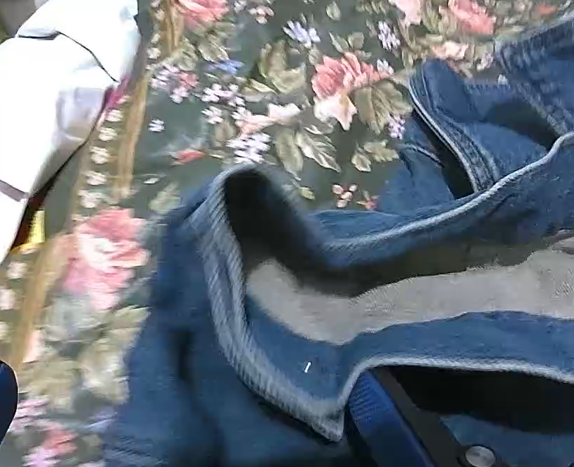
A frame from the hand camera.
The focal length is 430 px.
Prompt: Looking at this photo, what's the depth of pixel (258, 96)? Tell me briefly.
Response: Roughly 11.4 inches.

Prompt: Could you estimate how far pixel (416, 205) is from the camera? Tell me briefly.
Response: Depth: 7.4 inches.

Prompt: Of pixel (96, 44) and pixel (21, 245), which one is farther from the camera? Tell me briefly.
Response: pixel (96, 44)

Prompt: I'm wondering how far pixel (416, 205) is from pixel (367, 25). Answer in a sentence.
Response: That's roughly 8.4 inches.

Prompt: What's the range from the camera to pixel (367, 25)? Tell me briefly.
Response: Roughly 12.9 inches.

Prompt: For this image, determine the depth of pixel (38, 116). Tell me briefly.
Response: Maybe 12.2 inches.

Prompt: what is distance of pixel (282, 171) to the camera
Tell me briefly.
Response: Estimated at 9.3 inches.

